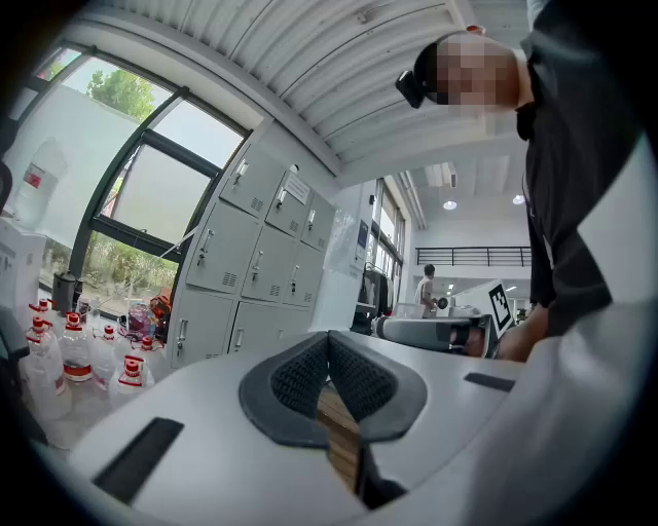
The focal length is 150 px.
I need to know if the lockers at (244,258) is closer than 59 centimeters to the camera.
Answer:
No.
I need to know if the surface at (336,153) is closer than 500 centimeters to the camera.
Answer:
Yes.
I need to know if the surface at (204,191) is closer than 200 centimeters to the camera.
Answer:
Yes.
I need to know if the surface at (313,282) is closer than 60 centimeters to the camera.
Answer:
No.
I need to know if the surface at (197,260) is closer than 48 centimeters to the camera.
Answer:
No.
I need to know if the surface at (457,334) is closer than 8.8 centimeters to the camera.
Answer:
No.
